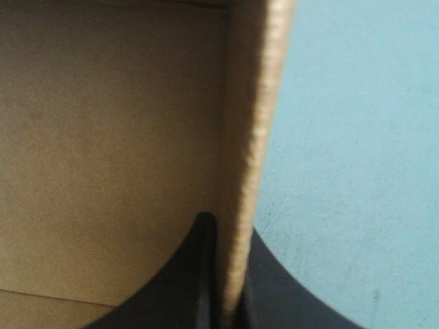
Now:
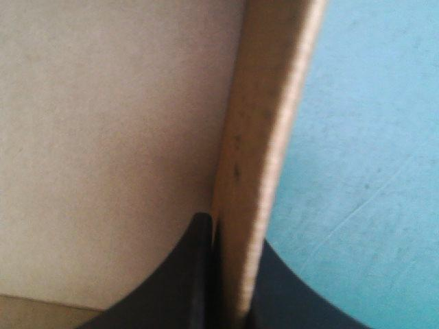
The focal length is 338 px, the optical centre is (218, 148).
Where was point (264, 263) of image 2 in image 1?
on the gripper
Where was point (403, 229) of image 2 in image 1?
[304, 241]
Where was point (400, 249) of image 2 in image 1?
[305, 252]
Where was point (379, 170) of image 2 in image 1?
[284, 209]
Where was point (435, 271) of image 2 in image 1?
[328, 264]
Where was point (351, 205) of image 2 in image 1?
[274, 229]
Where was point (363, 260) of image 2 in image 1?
[287, 261]
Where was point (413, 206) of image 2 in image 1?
[306, 227]
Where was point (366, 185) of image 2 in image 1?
[280, 218]
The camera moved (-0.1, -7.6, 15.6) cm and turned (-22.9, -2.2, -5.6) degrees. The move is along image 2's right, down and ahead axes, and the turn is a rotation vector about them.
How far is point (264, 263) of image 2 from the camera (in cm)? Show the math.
In image 1: it moves with the camera, so can't triangulate
Depth ≈ 8.6 cm
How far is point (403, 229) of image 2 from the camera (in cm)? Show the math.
In image 1: (304, 241)
Lens distortion: small
Corrected for the turn = (304, 241) rotated by (22.9, 2.2, 5.6) degrees = (312, 112)
Disparity in y = 112 − 229 = -117 px
Pixels from centre = 112 − 148 = -36 px
Depth = (focal length × move down − pixels from centre × move ahead) ÷ disparity = (338 × (-7.6) − (-36) × 15.6) ÷ (-117) = (-2568.8 − (-561.6)) ÷ (-117) = -2007.2 ÷ (-117) = 17.2 cm
